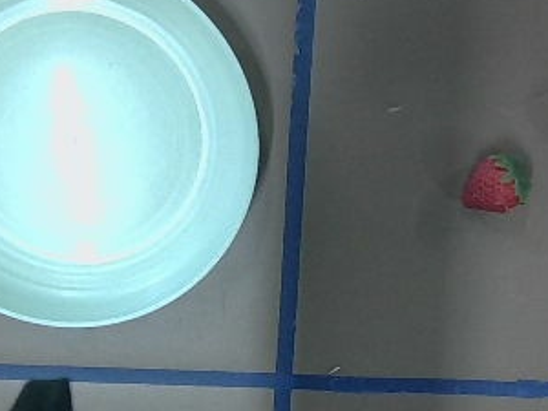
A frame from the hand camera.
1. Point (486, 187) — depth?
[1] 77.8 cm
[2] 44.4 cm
2
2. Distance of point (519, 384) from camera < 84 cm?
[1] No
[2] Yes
2
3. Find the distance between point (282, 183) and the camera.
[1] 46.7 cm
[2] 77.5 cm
1
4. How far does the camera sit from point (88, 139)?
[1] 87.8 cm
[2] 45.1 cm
2
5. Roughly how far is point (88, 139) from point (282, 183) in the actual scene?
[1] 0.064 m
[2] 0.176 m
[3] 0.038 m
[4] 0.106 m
4
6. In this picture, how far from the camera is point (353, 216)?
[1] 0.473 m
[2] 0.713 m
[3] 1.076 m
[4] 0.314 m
1
